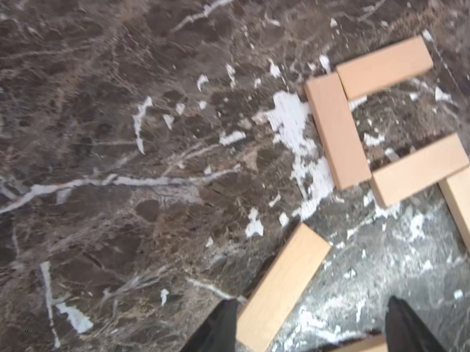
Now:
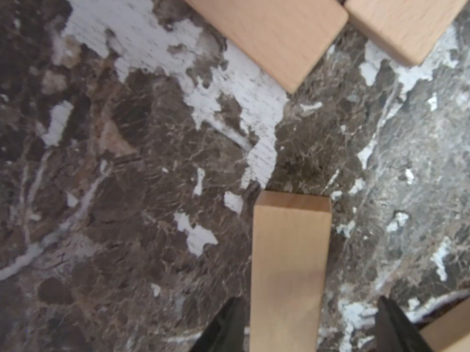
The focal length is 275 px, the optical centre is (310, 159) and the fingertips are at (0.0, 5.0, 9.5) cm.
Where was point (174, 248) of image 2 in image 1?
[238, 225]
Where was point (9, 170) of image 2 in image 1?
[190, 139]
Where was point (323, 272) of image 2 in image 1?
[307, 282]
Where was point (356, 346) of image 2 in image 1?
[295, 344]
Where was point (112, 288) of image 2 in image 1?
[185, 227]
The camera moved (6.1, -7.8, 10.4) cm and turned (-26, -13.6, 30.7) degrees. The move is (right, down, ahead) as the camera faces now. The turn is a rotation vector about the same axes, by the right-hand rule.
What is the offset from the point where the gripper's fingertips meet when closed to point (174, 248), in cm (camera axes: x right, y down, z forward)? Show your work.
Same point in image 1: (238, 225)
Lens distortion: small
Corrected for the turn = (238, 225) rotated by (26, 13.6, -30.7) degrees = (313, 113)
Disparity in x = 313 - 174 = 139 px
Pixels from centre = 313 - 310 = 3 px
Depth = (focal length * move right - pixels from centre * move ahead) / disparity = (275 * 6.1 - 3 * 10.4) / 139 = (1677.5 - 31.2) / 139 = 1646.3 / 139 = 11.8 cm
Right of the camera ≈ -5.9 cm
Down from the camera ≈ 3.6 cm
From the fingertips = (right, down, depth) - fingertips = (-5.9, 3.6, 11.8) - (0.0, 5.0, 9.5) = (-5.9, -1.4, 2.3) cm
Between the fingers? no
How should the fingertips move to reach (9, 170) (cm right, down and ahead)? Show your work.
Same point in image 1: (190, 139)
Lens distortion: small
Corrected for the turn = (190, 139) rotated by (26, 13.6, -30.7) degrees = (226, 65)
Disparity in x = 226 - 9 = 217 px
Pixels from centre = 226 - 310 = -84 px
Depth = (focal length * move right - pixels from centre * move ahead) / disparity = (275 * 6.1 - (-84) * 10.4) / 217 = (1677.5 - (-873.6)) / 217 = 2551.1 / 217 = 11.8 cm
Right of the camera = (x - centre x) * depth / focal length = (9 - 310) * 11.8 / 275 = -12.9 cm
Down from the camera = (y - centre y) * depth / focal length = (170 - 159) * 11.8 / 275 = 0.5 cm
From the fingertips = (right, down, depth) - fingertips = (-12.9, 0.5, 11.8) - (0.0, 5.0, 9.5) = (-12.9, -4.5, 2.3) cm
Between the fingers? no
